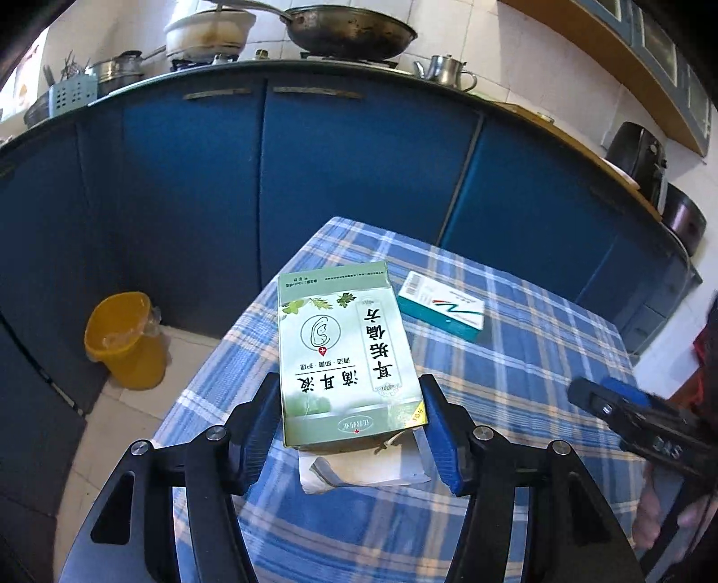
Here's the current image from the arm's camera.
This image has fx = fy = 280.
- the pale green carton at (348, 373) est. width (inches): 2
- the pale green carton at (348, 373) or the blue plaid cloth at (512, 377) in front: pale green carton
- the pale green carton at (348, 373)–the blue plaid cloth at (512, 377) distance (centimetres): 21
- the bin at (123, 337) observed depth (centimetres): 51
